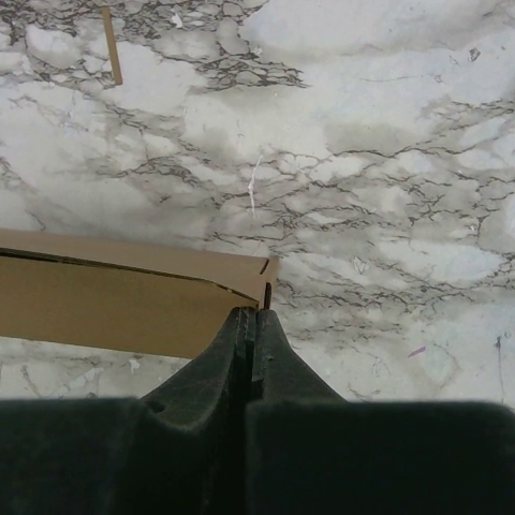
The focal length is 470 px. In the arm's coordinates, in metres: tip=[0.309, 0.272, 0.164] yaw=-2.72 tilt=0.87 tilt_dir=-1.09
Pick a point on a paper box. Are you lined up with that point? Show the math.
Paper box: pixel (121, 295)
Where the gripper would land if lowered straight down: (285, 288)
Error right in the image ≈ -0.051 m
Error up in the image ≈ 0.006 m
Image right, in the arm's axes = (cos(yaw), sin(yaw)) = (cos(-2.72), sin(-2.72)) = (-0.912, -0.409)
Image up, in the arm's axes = (-sin(yaw), cos(yaw)) = (0.409, -0.912)
Move = error right × image right + error up × image up = -0.051 × (-0.912, -0.409) + 0.006 × (0.409, -0.912) = (0.049, 0.015) m
Target = tip + move = (0.309, 0.272) + (0.049, 0.015) = (0.358, 0.287) m
Distance to move = √(0.049² + 0.015²) = 0.051 m
Lined up (within 0.02 m)? 0.051 ≥ 0.02, so no
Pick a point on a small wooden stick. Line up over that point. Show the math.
Small wooden stick: pixel (115, 61)
Where the gripper would land if lowered straight down: (285, 288)
Error right in the image ≈ -0.107 m
Error up in the image ≈ 0.147 m
Image right, in the arm's axes = (cos(yaw), sin(yaw)) = (cos(-2.72), sin(-2.72)) = (-0.912, -0.409)
Image up, in the arm's axes = (-sin(yaw), cos(yaw)) = (0.409, -0.912)
Move = error right × image right + error up × image up = -0.107 × (-0.912, -0.409) + 0.147 × (0.409, -0.912) = (0.158, -0.090) m
Target = tip + move = (0.309, 0.272) + (0.158, -0.090) = (0.467, 0.182) m
Distance to move = √(0.158² + (-0.090)²) = 0.182 m
Lined up before the move (within 0.02 m)? 0.182 ≥ 0.02, so no
